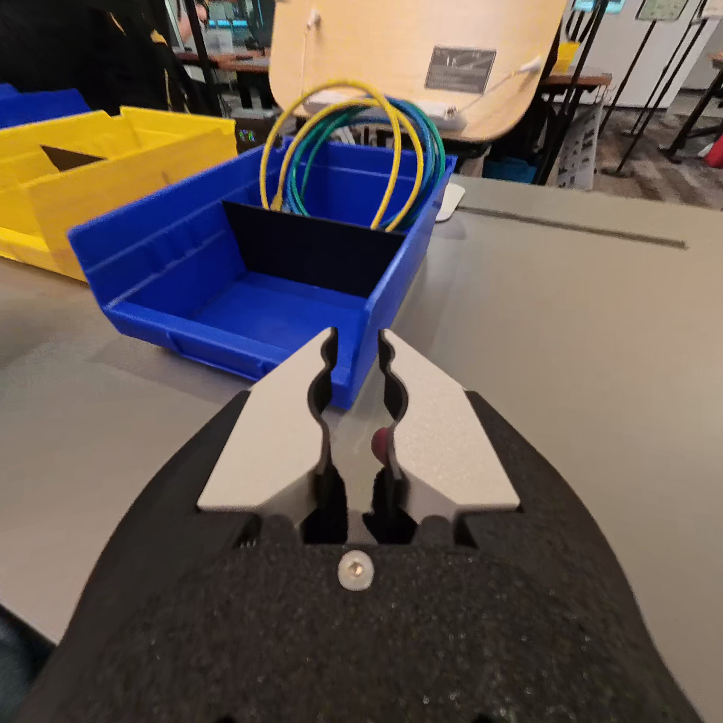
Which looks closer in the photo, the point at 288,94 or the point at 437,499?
the point at 437,499

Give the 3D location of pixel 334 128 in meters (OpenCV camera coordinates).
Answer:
(-0.031, -0.270, 0.351)

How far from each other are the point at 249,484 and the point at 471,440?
5.5cm

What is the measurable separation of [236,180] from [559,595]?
38.2 centimetres

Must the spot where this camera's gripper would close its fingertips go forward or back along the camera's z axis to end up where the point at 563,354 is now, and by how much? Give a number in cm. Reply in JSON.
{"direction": "forward", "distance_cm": 12.2}

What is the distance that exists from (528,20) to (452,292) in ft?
0.932

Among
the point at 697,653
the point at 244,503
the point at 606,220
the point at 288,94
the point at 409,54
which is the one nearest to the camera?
the point at 244,503

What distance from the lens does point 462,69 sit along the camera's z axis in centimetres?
34.1

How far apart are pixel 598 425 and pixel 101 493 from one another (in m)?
0.341

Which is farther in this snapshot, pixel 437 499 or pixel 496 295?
pixel 496 295

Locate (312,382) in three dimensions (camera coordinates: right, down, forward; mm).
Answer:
(-16, 7, 97)

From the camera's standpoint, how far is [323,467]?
2.81 inches

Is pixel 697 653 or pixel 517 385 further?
pixel 517 385

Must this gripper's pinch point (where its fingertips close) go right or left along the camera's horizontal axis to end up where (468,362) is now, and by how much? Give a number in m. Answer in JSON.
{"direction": "right", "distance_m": 0.094}

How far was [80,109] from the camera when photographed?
2.230ft

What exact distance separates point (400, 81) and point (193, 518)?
485 millimetres

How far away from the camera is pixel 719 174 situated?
2736mm

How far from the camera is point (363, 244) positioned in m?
0.275

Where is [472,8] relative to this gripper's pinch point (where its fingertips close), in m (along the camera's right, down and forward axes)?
(0.120, -0.364, 0.173)

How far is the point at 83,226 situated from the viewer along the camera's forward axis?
205 millimetres

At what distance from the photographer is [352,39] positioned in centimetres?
37.1

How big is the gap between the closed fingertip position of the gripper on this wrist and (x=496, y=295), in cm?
24.3

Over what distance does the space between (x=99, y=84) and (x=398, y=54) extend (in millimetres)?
1131

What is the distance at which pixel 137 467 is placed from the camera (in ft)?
0.653

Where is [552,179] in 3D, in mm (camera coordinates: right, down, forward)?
(1360, -1290, 2154)

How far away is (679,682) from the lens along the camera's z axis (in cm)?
13.7

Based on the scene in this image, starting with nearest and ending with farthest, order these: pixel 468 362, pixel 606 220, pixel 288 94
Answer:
pixel 468 362 → pixel 288 94 → pixel 606 220
